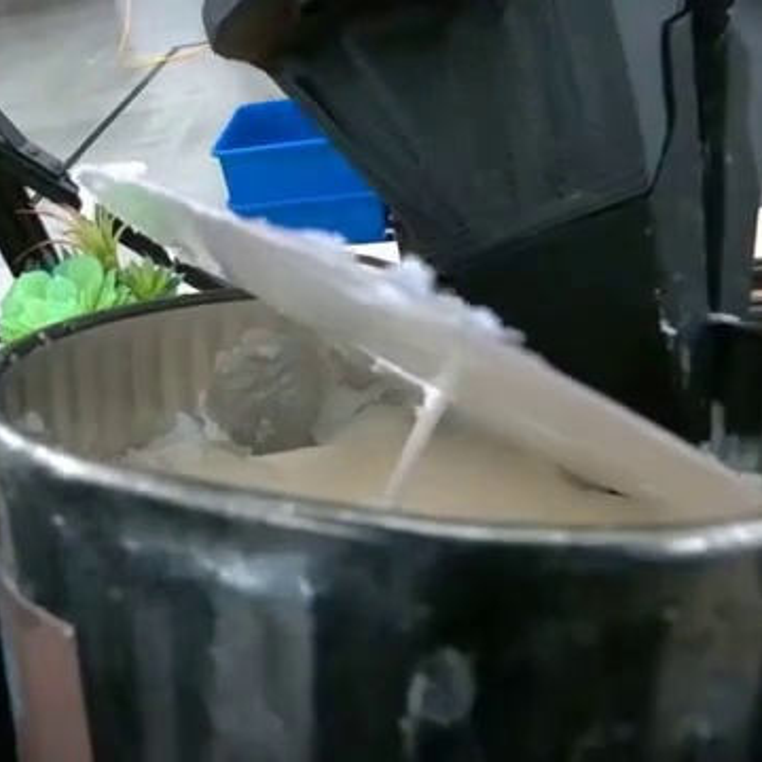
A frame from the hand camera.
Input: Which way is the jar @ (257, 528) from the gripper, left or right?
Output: left
